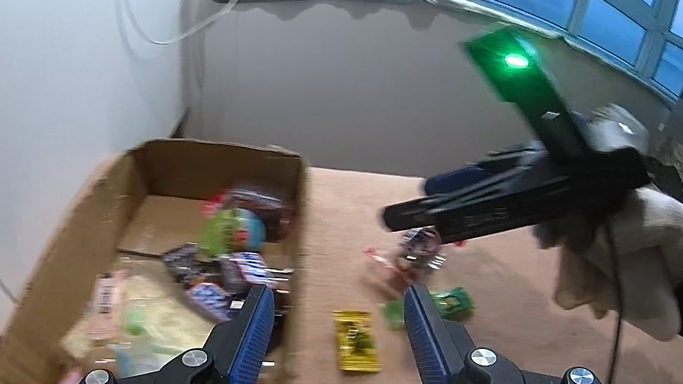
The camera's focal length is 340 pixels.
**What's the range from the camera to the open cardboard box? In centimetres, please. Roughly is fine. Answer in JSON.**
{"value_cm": 19}

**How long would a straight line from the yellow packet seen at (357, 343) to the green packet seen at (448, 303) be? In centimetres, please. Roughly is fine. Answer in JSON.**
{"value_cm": 9}

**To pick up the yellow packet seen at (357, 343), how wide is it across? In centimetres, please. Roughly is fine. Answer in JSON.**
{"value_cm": 3}

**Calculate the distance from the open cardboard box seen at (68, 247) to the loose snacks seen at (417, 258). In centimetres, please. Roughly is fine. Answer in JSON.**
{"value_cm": 27}

